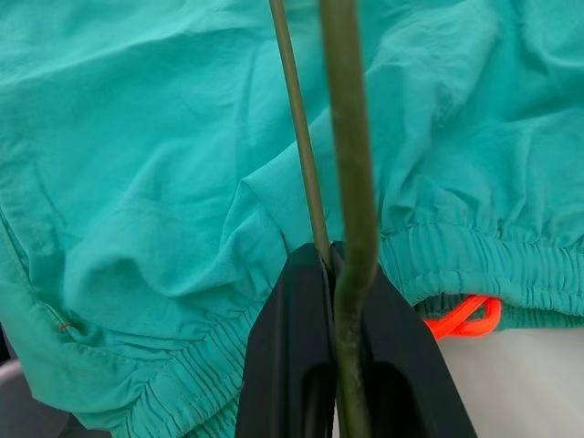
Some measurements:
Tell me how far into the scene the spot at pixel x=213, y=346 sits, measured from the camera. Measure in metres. 0.11 metres
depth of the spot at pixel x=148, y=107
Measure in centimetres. 15 centimetres
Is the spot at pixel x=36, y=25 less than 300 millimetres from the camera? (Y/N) Y
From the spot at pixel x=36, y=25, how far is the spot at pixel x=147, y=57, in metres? 0.06 metres
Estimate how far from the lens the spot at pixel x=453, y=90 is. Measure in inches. 5 inches
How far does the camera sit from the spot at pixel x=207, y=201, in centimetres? 13 centimetres
